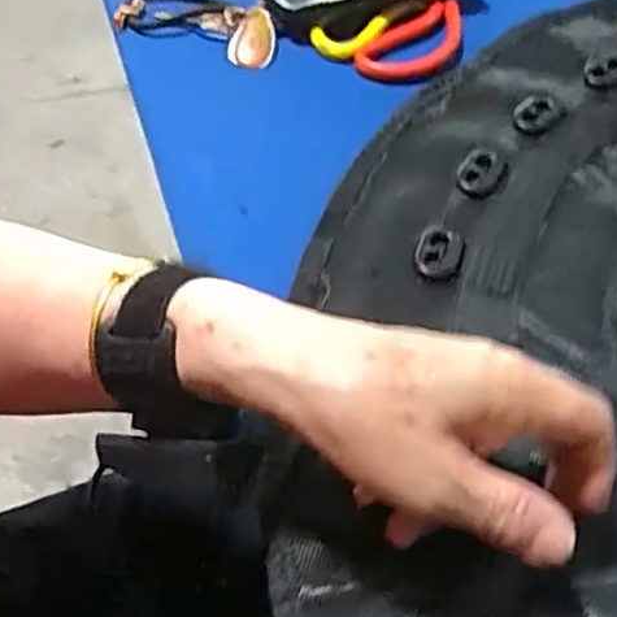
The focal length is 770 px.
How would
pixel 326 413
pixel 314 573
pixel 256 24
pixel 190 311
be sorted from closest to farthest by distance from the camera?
pixel 326 413 < pixel 190 311 < pixel 314 573 < pixel 256 24

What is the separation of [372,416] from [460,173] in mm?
287

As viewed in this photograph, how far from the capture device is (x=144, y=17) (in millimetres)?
627

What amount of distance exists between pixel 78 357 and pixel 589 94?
0.430 metres

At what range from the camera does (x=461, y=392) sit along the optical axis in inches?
10.62

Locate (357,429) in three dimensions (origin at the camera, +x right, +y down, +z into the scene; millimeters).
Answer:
(17, 42, 265)

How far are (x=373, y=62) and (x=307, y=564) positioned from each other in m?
0.377

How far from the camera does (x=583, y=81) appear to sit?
583 mm

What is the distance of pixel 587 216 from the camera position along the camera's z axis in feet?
1.613

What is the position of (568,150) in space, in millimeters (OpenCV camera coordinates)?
(177, -106, 530)

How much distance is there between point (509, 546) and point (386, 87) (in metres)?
0.398

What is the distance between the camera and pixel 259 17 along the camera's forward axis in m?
0.594

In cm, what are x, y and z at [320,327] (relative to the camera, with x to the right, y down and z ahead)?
(0.5, 0.8, 28.3)

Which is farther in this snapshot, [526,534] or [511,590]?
[511,590]

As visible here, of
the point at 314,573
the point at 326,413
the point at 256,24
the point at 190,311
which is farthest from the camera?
the point at 256,24

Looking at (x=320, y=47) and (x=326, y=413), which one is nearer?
(x=326, y=413)

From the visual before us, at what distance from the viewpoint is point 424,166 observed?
1.707 feet

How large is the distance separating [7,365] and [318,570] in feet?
0.520

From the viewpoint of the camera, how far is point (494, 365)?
0.279 m

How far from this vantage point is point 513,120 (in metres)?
0.548

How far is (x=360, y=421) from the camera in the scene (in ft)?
0.869

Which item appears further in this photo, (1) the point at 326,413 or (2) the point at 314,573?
(2) the point at 314,573

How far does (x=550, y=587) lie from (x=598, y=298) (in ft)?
0.627
